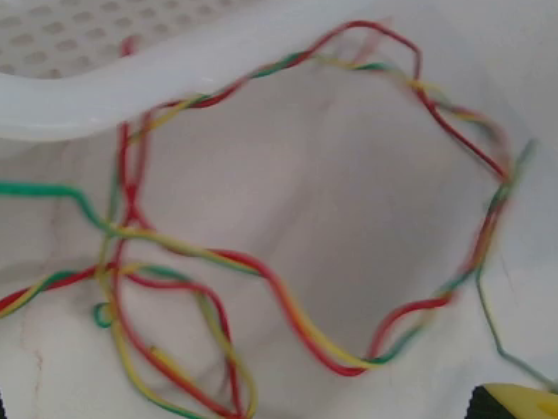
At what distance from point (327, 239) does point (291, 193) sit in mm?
28

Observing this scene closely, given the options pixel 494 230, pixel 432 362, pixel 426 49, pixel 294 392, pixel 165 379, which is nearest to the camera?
pixel 165 379

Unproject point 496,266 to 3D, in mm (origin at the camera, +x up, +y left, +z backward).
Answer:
(-33, -126, -338)

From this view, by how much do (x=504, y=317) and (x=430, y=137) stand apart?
113mm

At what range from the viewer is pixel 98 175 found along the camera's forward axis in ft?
0.730

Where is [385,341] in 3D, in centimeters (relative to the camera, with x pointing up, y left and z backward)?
(-6.3, -5.0, -27.2)

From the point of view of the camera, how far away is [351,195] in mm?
296

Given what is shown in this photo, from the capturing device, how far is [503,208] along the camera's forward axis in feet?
1.192

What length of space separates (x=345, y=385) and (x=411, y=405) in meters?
0.038

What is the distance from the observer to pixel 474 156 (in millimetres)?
367

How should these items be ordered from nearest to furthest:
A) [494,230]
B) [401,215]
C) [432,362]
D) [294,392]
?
1. [294,392]
2. [432,362]
3. [401,215]
4. [494,230]

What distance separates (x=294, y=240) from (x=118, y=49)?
0.119m

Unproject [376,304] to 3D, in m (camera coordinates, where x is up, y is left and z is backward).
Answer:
(-0.046, -0.047, -0.278)

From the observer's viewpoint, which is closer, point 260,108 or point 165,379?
point 165,379

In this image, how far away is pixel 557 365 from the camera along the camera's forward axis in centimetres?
33.4

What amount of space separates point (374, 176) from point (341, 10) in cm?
14.3

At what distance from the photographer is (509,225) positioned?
0.359m

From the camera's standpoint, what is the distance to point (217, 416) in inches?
8.39

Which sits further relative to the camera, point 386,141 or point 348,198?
point 386,141

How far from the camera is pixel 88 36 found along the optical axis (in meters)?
0.237

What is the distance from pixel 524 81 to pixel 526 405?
40.5 cm

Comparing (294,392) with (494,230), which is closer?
(294,392)

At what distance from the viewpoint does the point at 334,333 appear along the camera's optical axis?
258 mm
